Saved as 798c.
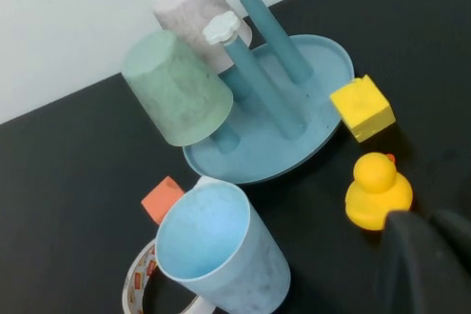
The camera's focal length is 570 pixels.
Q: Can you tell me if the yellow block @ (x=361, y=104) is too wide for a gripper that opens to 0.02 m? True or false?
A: True
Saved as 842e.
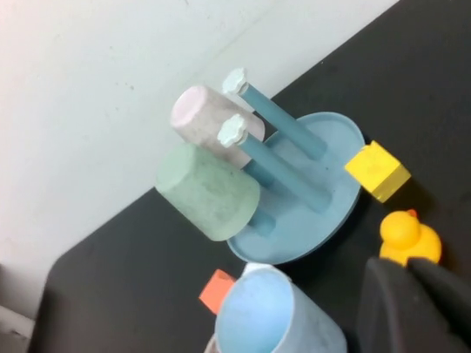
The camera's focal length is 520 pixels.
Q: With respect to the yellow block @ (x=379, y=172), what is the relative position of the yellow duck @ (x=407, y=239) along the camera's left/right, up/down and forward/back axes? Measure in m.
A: 0.001 m right / 0.042 m down / 0.048 m back
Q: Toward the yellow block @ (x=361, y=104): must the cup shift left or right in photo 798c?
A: Right
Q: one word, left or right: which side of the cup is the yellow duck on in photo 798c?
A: Right
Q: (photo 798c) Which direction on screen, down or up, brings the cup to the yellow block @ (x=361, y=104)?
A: Up
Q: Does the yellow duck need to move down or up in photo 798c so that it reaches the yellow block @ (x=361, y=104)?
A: Up
